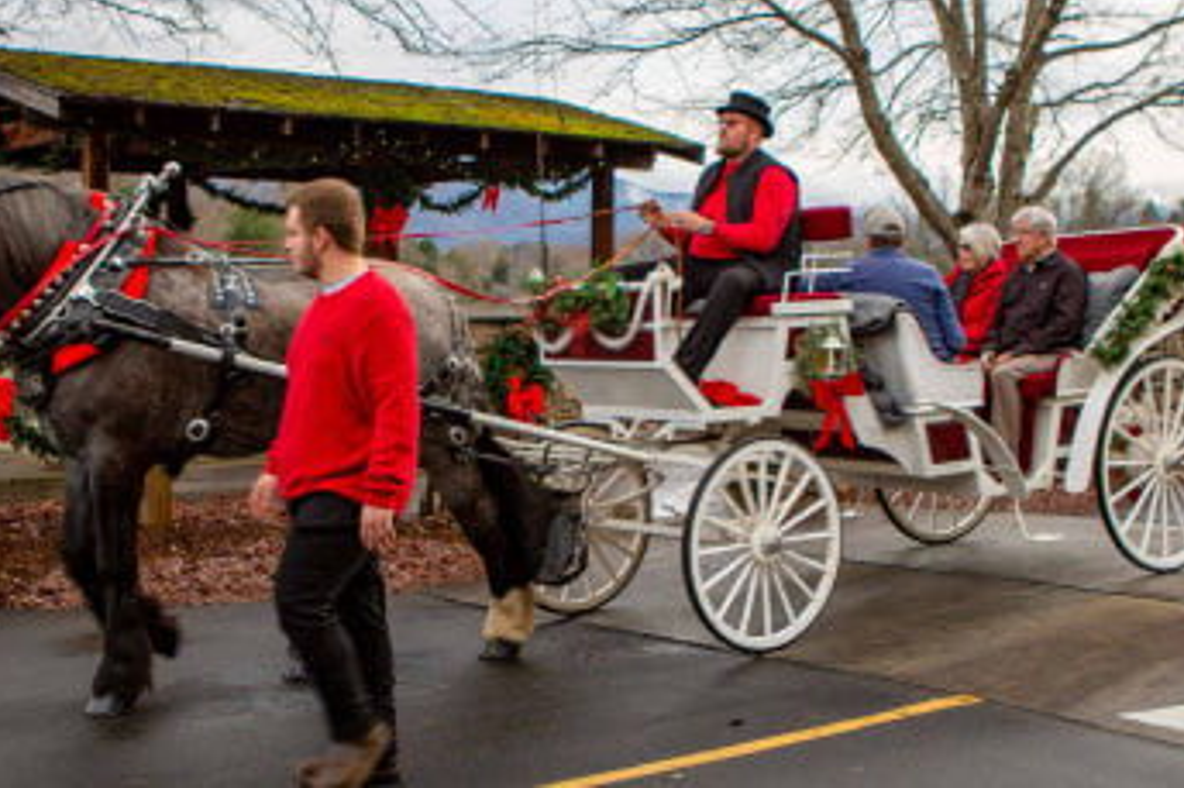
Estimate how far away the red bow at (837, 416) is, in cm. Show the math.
Edge pixels: (849, 371), (852, 451)
Physical size ≈ 36.8 cm
Apparent size = √((852 - 849)² + (451 - 371)²) = 80 px
Focal length ≈ 1470 px
Depth = focal length · physical size / apparent size = 1470 · 36.8 / 80 = 676.2 cm
